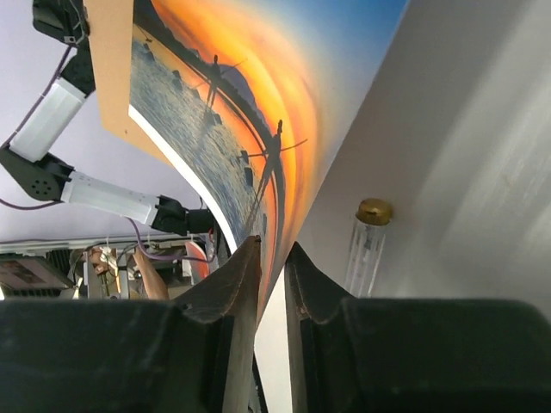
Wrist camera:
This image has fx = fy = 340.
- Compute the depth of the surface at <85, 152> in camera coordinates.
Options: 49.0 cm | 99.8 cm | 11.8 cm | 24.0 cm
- 99.8 cm
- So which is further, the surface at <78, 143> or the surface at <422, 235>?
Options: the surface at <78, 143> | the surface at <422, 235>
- the surface at <78, 143>
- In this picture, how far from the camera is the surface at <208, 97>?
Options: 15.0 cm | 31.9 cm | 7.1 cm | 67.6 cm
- 15.0 cm
